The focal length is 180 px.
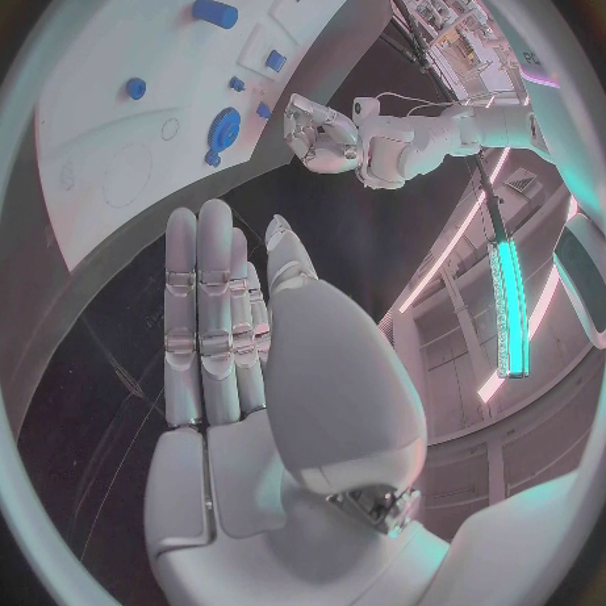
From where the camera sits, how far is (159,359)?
52.3cm

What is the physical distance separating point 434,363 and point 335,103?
2.982 metres

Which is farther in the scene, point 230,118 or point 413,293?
point 413,293

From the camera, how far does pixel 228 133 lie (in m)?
0.199

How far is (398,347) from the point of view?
1963 millimetres

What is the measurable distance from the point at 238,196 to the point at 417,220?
3.917ft

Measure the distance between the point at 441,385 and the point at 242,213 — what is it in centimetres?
304.4

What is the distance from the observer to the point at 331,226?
42.45 inches

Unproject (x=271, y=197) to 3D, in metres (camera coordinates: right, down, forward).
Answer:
(-0.191, -0.516, 0.999)

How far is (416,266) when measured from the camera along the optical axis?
1168mm

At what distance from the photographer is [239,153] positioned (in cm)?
30.6

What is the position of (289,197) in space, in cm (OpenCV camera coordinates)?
(-7.8, -51.3, 100.2)

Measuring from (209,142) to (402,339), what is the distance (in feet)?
8.033

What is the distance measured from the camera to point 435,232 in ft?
3.462

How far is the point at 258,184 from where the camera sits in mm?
954

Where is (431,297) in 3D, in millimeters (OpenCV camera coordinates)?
(2049, -59, 2389)

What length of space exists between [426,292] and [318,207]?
2.398 m

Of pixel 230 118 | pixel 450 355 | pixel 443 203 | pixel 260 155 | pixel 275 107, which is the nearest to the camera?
pixel 230 118

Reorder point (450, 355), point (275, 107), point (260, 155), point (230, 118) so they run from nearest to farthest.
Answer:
1. point (230, 118)
2. point (275, 107)
3. point (260, 155)
4. point (450, 355)

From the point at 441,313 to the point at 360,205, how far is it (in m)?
2.407

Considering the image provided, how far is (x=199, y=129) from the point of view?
0.164m

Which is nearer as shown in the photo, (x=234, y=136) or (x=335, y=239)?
(x=234, y=136)

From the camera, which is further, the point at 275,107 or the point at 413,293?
the point at 413,293
